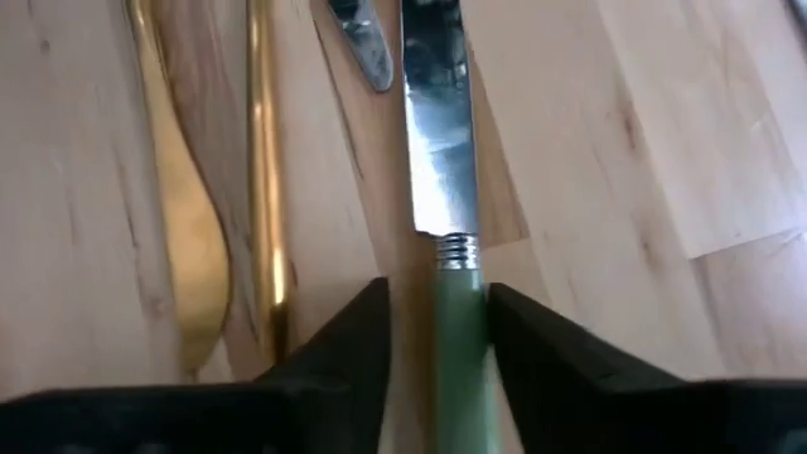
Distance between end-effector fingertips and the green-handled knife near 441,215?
23 millimetres.
